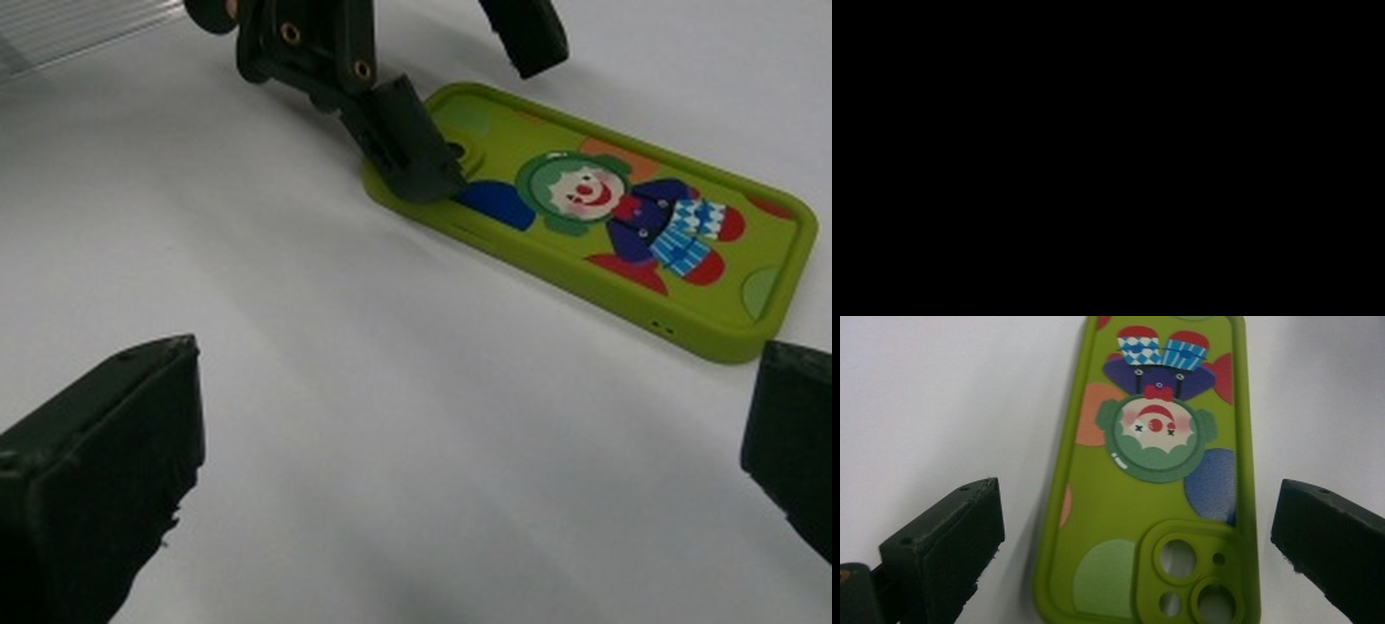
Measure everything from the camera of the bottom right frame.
From point [1101, 424] to the green case seen at [1149, 489] it is 0.033 m.
The direct distance between point [1172, 593] and point [1249, 577] works out to 0.027 m.
From the viewpoint of this photo, the green case seen at [1149, 489] is 0.103 m away.
The camera is separated from point [1356, 551] by 0.062 m.
Relative to the camera, point [1101, 424] is deeper than point [1172, 593] by 0.022 m.
Straight-line distance, point [1335, 403] to point [1283, 565]: 0.083 m.
Point [1013, 553] is at a depth of 0.106 m.
